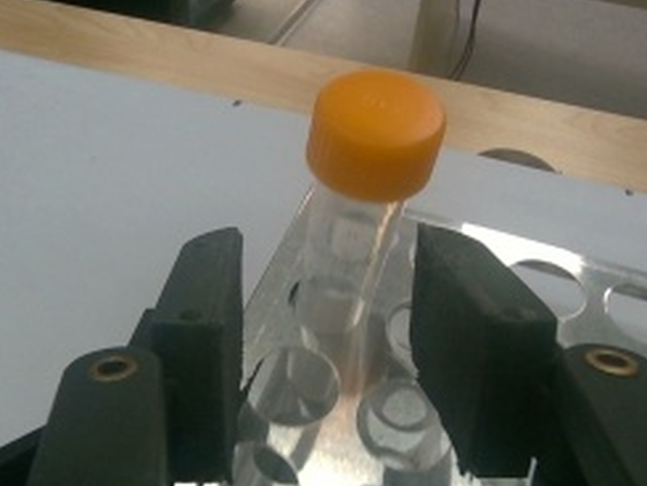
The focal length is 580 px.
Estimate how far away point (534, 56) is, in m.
1.761
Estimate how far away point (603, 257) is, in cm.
24.4
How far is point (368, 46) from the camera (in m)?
1.783
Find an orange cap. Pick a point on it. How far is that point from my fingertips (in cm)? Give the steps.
Where the fingertips would meet: at (332, 315), depth ≈ 11.2 cm
Orange cap: at (378, 117), depth ≈ 8.8 cm
Forward = object depth - fingertip depth = 8.8 - 11.2 = -2.4 cm
Right of the fingertips ≈ 0.5 cm
Down from the fingertips ≈ -3.2 cm
Total distance = sqrt(forward^2 + right^2 + down^2) = sqrt((-2.4)^2 + 0.5^2 + (-3.2)^2) = 4.0 cm
